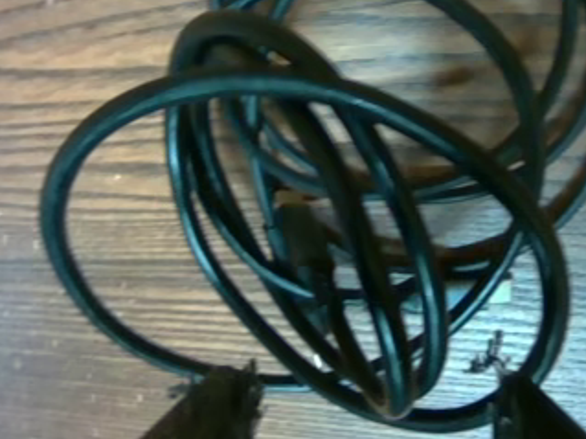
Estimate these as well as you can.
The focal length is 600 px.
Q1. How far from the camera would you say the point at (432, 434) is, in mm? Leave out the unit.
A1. 201

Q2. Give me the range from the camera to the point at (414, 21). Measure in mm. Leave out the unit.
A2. 146

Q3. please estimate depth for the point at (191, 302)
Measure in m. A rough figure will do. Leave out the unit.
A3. 0.21

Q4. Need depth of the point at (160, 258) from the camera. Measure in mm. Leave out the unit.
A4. 209

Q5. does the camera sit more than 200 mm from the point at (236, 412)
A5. no

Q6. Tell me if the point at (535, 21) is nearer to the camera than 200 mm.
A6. yes

